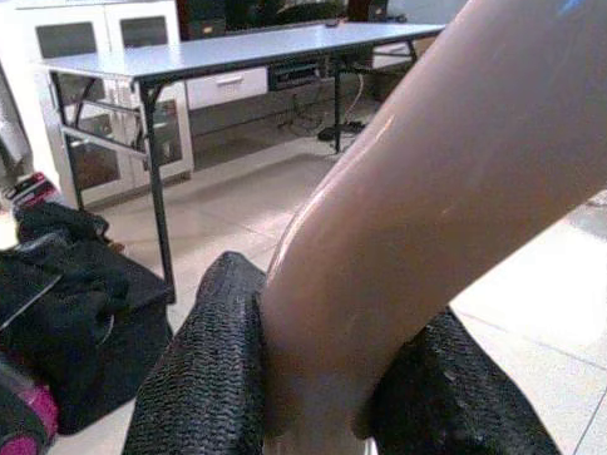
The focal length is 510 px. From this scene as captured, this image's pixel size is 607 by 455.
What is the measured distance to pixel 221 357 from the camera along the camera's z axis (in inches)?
2.32

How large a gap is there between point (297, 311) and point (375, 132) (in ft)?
0.080

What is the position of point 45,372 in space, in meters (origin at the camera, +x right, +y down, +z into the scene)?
(-0.496, 0.280, 0.944)

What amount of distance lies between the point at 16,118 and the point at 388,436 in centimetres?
216.6

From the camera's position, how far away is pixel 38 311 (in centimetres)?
92.3

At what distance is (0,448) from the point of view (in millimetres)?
877

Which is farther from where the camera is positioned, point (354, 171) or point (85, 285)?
point (85, 285)

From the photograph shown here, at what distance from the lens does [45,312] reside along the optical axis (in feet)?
3.029

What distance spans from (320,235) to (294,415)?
0.093 ft

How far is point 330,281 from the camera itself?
0.205ft

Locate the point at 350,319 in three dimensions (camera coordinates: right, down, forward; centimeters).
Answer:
(0.6, 1.1, 6.4)

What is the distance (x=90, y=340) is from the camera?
95.0 centimetres

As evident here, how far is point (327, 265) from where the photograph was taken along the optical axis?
0.203 ft

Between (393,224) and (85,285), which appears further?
(85,285)

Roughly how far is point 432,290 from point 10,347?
1043 mm

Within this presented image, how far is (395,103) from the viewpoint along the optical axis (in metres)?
0.064

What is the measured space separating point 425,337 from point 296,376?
0.059 feet

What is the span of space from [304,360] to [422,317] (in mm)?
16

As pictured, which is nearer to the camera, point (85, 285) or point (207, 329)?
point (207, 329)

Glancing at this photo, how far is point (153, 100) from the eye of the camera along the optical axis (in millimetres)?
1292

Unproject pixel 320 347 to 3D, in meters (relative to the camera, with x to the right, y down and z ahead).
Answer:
(0.002, 0.016, 0.067)
